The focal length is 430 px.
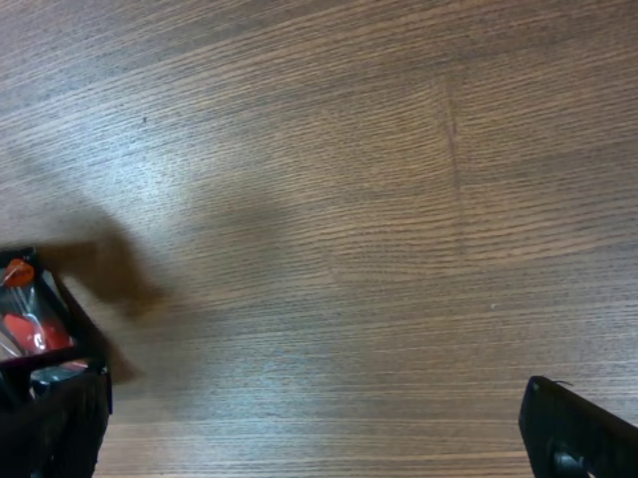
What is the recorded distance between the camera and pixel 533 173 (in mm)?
216

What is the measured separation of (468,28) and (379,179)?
3.30 inches

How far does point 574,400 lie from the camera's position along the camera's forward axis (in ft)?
0.261

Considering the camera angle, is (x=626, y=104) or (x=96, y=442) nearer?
(x=96, y=442)

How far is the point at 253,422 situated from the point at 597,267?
9.13 inches

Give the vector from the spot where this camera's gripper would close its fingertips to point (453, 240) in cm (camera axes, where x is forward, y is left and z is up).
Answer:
(13.8, -7.4, 3.4)

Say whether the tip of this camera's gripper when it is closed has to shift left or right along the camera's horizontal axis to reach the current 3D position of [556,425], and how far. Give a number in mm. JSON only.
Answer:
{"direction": "right", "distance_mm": 47}

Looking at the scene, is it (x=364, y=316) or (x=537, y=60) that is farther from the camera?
(x=364, y=316)

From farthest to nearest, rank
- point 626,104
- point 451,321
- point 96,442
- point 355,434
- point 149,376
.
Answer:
point 149,376 > point 355,434 > point 451,321 > point 626,104 > point 96,442

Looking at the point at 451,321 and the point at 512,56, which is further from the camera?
the point at 451,321

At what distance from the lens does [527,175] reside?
0.217 meters

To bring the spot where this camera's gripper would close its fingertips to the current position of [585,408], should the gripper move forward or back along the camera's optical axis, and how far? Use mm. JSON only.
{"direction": "back", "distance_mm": 18}

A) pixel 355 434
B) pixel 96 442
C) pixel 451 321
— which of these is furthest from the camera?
pixel 355 434

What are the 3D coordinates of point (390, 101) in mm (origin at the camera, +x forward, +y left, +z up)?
(221, -36, 71)

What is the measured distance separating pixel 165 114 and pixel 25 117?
0.329 ft

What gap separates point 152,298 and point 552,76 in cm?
26.4

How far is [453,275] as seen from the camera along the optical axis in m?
0.238

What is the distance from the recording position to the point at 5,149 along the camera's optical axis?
28.0 cm

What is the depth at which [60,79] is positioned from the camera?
0.258 metres

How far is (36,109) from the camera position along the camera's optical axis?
10.52 inches

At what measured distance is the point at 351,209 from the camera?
241 millimetres

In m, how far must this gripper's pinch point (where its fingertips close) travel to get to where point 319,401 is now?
0.198

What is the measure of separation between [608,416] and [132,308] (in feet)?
0.927

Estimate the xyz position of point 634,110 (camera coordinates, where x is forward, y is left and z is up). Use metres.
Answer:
(0.199, -0.146, 0.059)

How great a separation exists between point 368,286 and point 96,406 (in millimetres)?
178

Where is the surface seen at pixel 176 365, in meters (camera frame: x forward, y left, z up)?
(0.298, 0.099, -0.088)

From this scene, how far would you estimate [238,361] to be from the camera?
285 mm
